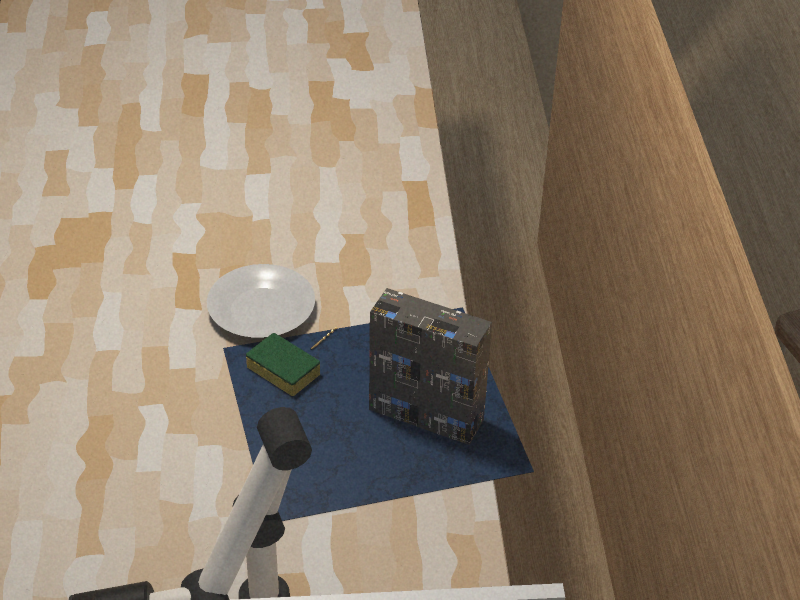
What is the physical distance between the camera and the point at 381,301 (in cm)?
222.5

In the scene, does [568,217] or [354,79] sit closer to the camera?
[354,79]

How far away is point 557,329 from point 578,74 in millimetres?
693

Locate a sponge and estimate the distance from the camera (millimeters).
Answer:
(283, 364), 2381 millimeters

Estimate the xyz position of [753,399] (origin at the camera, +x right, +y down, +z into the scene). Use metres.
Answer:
(0.501, 0.141, 2.109)

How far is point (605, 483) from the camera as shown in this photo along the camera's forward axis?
3.170 metres

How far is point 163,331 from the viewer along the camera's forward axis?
247.8 cm

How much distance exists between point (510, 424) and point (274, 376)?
15.08 inches

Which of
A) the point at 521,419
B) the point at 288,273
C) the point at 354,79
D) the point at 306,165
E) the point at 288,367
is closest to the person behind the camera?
the point at 288,367

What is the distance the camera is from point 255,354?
239.6 centimetres

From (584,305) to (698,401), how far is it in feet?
3.095

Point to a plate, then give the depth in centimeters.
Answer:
[260,300], 253.3 centimeters

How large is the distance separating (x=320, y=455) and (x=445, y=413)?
202mm

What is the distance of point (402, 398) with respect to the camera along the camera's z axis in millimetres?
2302

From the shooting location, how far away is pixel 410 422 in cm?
233.0

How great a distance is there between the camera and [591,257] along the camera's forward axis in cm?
323.2

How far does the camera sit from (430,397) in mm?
2272

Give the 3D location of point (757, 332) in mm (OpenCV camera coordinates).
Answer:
(500, 45, 2080)
